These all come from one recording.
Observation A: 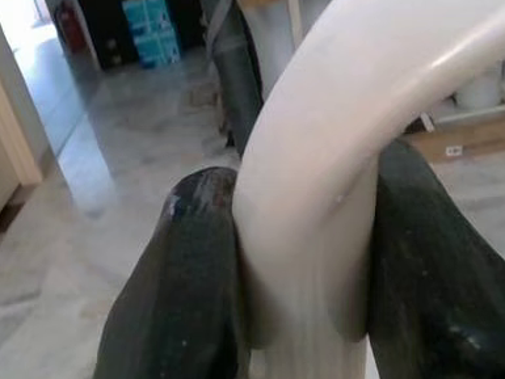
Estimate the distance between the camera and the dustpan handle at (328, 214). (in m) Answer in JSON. {"answer_m": 0.065}
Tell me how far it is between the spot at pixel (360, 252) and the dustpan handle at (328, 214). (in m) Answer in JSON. {"answer_m": 0.009}
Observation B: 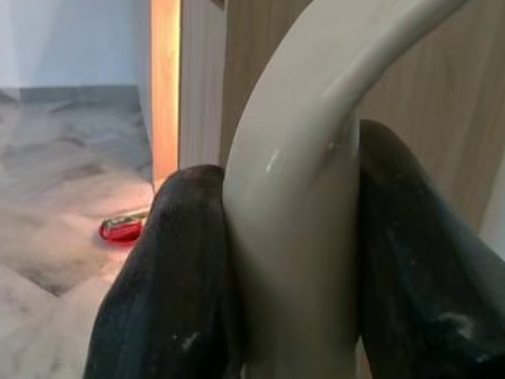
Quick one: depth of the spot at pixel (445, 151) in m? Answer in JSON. {"answer_m": 0.748}
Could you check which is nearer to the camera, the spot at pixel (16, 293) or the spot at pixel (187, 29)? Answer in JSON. {"answer": "spot at pixel (187, 29)"}
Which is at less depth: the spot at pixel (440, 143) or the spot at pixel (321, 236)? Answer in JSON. {"answer": "spot at pixel (321, 236)"}
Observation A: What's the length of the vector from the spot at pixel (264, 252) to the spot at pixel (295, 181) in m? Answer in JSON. {"answer_m": 0.012}
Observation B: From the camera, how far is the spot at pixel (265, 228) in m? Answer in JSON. {"answer_m": 0.071}
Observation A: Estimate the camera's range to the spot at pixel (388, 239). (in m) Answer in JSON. {"answer_m": 0.069}
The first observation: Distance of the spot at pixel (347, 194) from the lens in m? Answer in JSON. {"answer_m": 0.064}
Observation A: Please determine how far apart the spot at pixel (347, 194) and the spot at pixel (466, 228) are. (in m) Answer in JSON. {"answer_m": 0.018}
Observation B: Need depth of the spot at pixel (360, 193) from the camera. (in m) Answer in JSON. {"answer_m": 0.072}
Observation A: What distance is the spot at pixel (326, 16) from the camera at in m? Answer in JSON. {"answer_m": 0.069}
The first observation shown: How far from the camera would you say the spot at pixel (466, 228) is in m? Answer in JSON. {"answer_m": 0.070}
